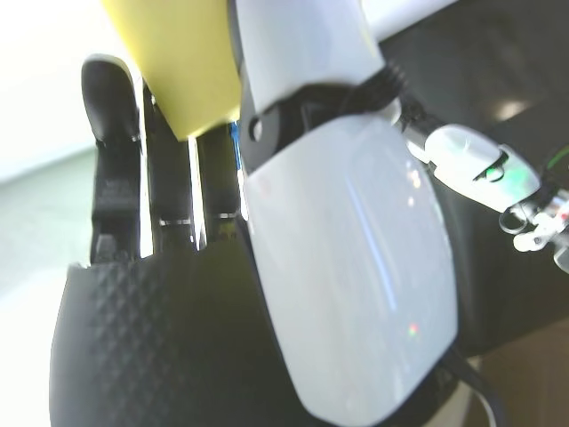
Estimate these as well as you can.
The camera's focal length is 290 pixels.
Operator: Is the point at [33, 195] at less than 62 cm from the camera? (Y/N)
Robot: Y.
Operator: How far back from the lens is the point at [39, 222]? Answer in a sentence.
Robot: It's 35.1 cm away.
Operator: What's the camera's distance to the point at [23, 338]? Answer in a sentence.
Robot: It's 32.7 cm away.
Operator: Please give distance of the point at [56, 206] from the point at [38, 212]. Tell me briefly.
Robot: About 2.1 cm, straight-line.
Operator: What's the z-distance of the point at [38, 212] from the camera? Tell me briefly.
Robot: Looks like 35.1 cm.
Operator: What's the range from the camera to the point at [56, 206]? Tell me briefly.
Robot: 36.4 cm.
